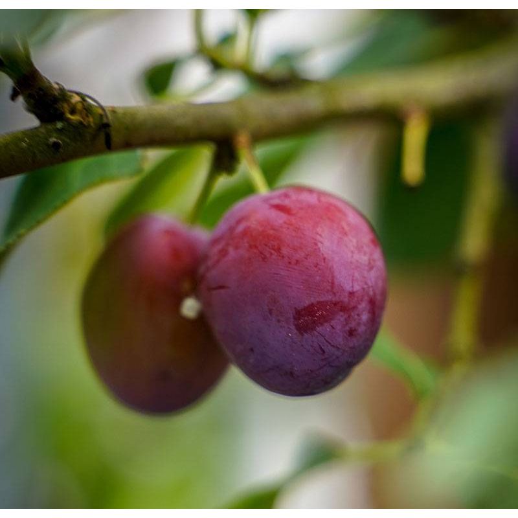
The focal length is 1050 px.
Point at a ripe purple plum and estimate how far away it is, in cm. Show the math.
Pixel: (293, 288)
Opposite edges: (283, 189), (305, 395)
Size in the image = √((305 - 283)² + (395 - 189)²) = 207 px
Actual size ≈ 3.8 cm
Depth = focal length × actual size / size in the image = 1050 × 3.8 / 207 = 19.3 cm
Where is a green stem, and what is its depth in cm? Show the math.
Pixel: (476, 241)
Opposite edges: (460, 362), (491, 121)
Size in the image = √((491 - 460)² + (362 - 121)²) = 243 px
Actual size ≈ 6.8 cm
Depth = focal length × actual size / size in the image = 1050 × 6.8 / 243 = 29.4 cm
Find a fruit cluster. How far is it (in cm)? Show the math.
Pixel: (245, 296)
Opposite edges: (85, 335), (382, 267)
Size in the image = √((382 - 85)² + (335 - 267)²) = 305 px
Actual size ≈ 5.8 cm
Depth = focal length × actual size / size in the image = 1050 × 5.8 / 305 = 20.0 cm
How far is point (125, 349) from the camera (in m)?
0.220
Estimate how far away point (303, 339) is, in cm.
19.3
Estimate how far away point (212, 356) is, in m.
0.221
